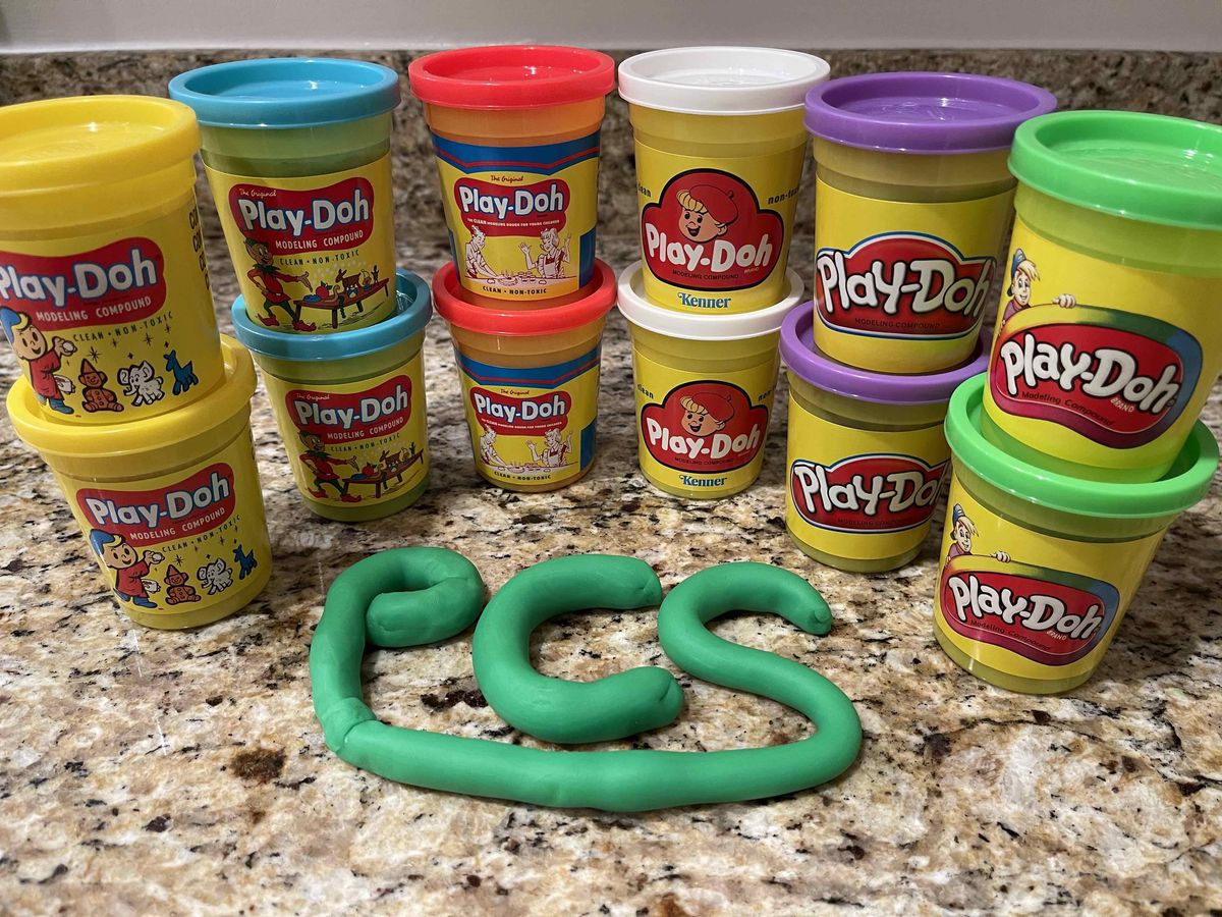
So which is further, the point at (760, 297) or the play-doh container near (1046, 554)?

the point at (760, 297)

So which is further, the white plastic lid near (720, 79) or the green dough rope near (574, 777)?

the white plastic lid

So which is further, the green plastic lid near (1073, 488) or the purple plastic lid near (924, 110)?

the purple plastic lid

So which is further, the point at (1025, 665) or the point at (664, 351)?

the point at (664, 351)

From the camera, how far is the point at (354, 133) (centimeters)? Round it.

39 centimeters

Compute the depth of the blue plastic lid near (287, 92) in camera coordinates. [centimeters] Round it.

41 centimeters

